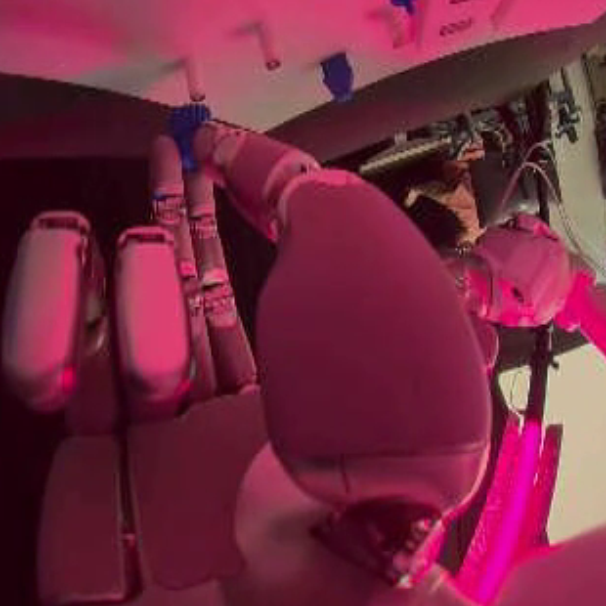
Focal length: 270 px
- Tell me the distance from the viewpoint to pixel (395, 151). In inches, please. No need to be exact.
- approx. 55 in
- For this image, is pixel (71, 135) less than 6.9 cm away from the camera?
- no
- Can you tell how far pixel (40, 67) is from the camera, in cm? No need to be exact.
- approx. 5 cm
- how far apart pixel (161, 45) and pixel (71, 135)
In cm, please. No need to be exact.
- approx. 11 cm
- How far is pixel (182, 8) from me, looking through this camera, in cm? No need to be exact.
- approx. 7 cm
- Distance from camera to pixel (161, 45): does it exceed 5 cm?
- yes
